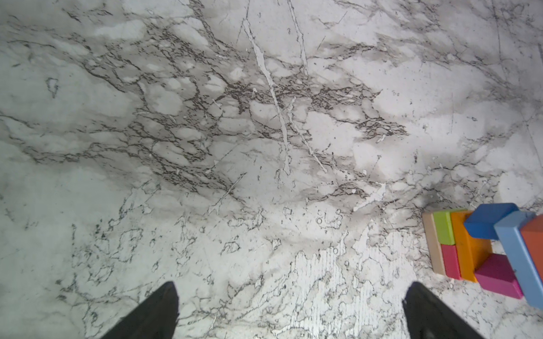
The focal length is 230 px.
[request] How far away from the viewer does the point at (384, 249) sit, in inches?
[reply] It's roughly 9.1 inches from the lens.
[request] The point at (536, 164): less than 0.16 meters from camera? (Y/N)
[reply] N.
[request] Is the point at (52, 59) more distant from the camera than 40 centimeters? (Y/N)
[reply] N.
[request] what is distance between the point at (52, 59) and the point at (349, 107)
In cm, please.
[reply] Close to 26.8 centimeters.
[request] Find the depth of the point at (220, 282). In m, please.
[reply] Maybe 0.201 meters.
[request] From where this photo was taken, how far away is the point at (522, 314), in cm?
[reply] It's 25.2 centimeters away.
